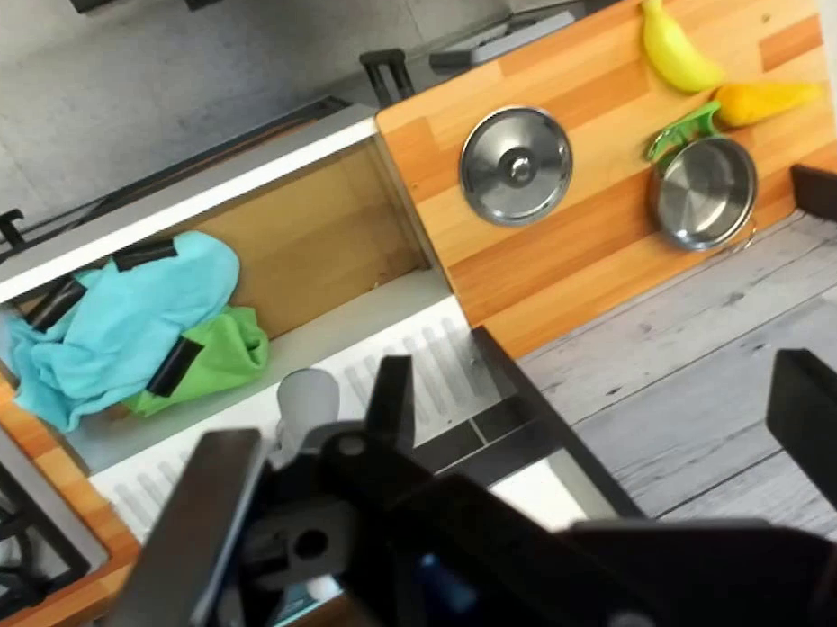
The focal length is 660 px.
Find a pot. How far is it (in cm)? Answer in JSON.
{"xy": [705, 192], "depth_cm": 58.2}
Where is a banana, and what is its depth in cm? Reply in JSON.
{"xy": [679, 50], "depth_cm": 52.1}
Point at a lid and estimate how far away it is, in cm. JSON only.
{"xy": [516, 166], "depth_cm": 52.7}
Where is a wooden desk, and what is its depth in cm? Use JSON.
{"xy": [615, 158], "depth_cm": 55.4}
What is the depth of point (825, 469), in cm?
13.7
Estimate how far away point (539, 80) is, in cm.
51.3
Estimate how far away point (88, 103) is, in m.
0.917
